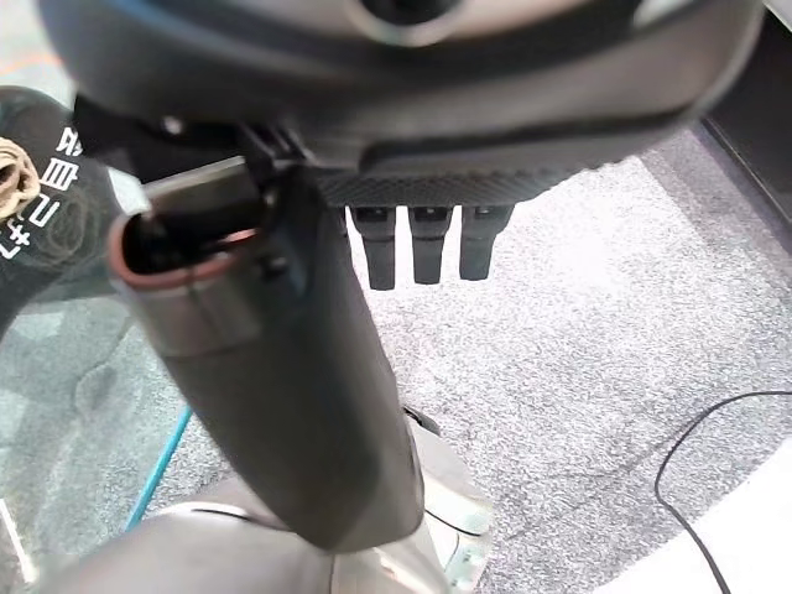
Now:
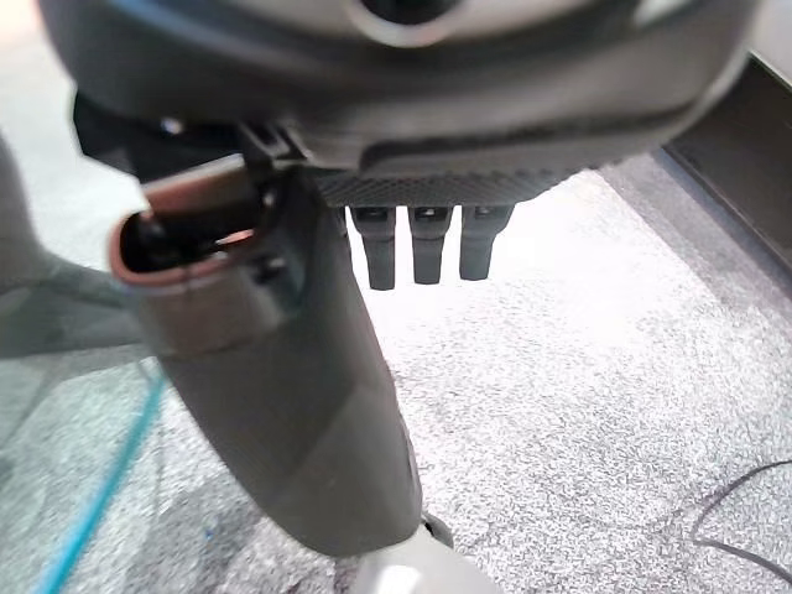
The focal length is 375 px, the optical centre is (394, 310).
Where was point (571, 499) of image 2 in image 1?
[538, 408]
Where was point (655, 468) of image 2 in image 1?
[615, 388]
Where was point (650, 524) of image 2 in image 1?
[603, 430]
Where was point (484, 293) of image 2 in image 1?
hidden
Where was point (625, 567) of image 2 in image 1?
[577, 460]
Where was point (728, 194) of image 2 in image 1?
[735, 135]
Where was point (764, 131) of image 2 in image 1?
[769, 72]
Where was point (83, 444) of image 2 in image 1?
hidden
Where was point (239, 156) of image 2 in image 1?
on the gripper
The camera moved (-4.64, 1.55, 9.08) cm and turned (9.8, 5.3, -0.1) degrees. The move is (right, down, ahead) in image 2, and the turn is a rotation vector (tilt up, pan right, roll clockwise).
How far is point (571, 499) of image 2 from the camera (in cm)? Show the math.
In image 1: (538, 408)
Lens distortion: small
Corrected for the turn = (538, 408) rotated by (-9.8, -5.3, 0.1) degrees = (507, 476)
Parallax in x = 507 - 571 = -64 px
Pixels from centre = 507 - 394 = 113 px
Depth = (focal length * move right - pixels from centre * move ahead) / parallax = (375 * (-4.64) - 113 * 9.08) / (-64) = (-1740 - 1026.04) / (-64) = -2766.04 / (-64) = 43.2 cm
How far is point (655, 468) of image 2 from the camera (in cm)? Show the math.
In image 1: (615, 388)
Lens distortion: small
Corrected for the turn = (615, 388) rotated by (-9.8, -5.3, 0.1) degrees = (580, 453)
Parallax in x = 580 - 655 = -75 px
Pixels from centre = 580 - 394 = 186 px
Depth = (focal length * move right - pixels from centre * move ahead) / parallax = (375 * (-4.64) - 186 * 9.08) / (-75) = (-1740 - 1688.88) / (-75) = -3428.88 / (-75) = 45.7 cm
